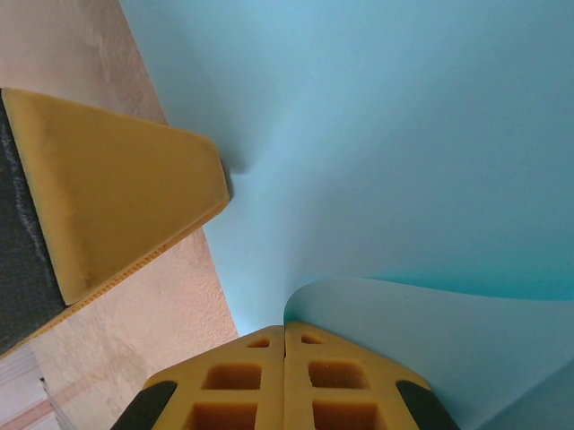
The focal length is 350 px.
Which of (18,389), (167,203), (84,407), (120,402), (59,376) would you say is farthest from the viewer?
(18,389)

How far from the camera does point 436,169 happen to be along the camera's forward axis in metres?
0.056

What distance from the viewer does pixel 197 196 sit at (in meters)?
0.074

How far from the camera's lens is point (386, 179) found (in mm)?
63

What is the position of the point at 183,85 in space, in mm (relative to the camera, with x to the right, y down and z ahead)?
(-27, -33, 92)

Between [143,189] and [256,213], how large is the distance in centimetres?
3.1

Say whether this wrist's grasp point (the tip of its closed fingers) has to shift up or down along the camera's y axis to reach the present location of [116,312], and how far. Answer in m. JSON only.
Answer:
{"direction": "down", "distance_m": 0.020}

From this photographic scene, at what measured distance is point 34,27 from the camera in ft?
0.475

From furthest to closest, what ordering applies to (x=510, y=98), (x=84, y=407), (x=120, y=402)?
(x=84, y=407), (x=120, y=402), (x=510, y=98)

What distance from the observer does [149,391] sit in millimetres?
61

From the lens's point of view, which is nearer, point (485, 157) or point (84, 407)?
point (485, 157)

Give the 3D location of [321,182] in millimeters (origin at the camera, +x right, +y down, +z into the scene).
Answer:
(7, -6, 72)

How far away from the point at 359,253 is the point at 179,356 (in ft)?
0.368

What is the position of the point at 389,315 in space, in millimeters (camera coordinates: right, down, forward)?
(21, 21, 71)

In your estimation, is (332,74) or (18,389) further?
(18,389)

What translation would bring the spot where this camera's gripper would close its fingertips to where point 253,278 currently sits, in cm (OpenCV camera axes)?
(-0.9, -1.6, 0.4)

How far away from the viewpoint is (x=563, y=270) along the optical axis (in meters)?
0.049

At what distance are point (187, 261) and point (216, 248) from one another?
0.020 m

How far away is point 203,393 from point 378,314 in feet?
0.121

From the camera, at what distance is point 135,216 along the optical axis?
2.47 inches

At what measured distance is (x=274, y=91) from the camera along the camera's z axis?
0.239ft

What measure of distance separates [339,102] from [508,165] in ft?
0.096

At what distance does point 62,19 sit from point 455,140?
0.141m

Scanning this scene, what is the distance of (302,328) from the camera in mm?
86

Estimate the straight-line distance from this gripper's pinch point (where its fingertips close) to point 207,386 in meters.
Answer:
0.032

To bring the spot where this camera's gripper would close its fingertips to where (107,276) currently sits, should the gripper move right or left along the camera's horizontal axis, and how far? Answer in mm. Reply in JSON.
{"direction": "left", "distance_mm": 30}

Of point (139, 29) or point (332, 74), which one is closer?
point (332, 74)
